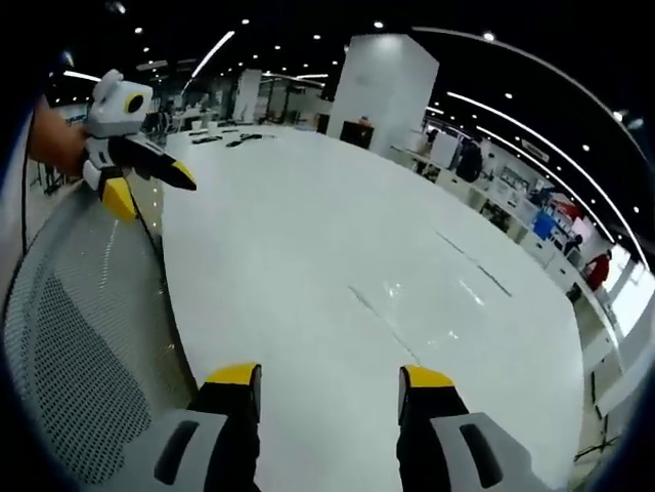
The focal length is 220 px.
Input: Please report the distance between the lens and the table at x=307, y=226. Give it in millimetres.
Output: 388 millimetres.
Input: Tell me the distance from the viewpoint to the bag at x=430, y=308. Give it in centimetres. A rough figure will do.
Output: 30 centimetres.
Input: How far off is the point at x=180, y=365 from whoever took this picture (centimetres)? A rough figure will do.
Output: 17 centimetres.
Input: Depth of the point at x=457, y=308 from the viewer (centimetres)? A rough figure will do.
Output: 31 centimetres.
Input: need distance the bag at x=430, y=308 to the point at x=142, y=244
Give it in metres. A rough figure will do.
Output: 0.45 metres.
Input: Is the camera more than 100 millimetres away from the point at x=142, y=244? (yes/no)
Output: Yes.
